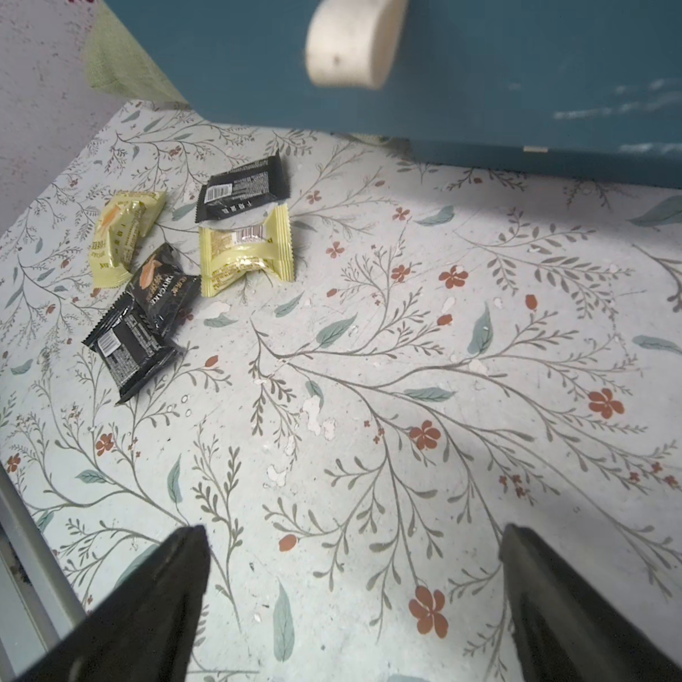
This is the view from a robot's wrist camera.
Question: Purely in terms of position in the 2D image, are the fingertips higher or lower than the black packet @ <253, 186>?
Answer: Lower

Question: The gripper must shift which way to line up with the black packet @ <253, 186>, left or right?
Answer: Left

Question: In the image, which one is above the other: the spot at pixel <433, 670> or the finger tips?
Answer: The finger tips

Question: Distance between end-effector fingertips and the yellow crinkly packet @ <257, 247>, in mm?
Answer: ~226 mm

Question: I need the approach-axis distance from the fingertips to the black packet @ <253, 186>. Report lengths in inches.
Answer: ~11.6 in

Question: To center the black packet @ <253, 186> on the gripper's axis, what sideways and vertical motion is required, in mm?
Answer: Left by 92 mm / up by 47 mm

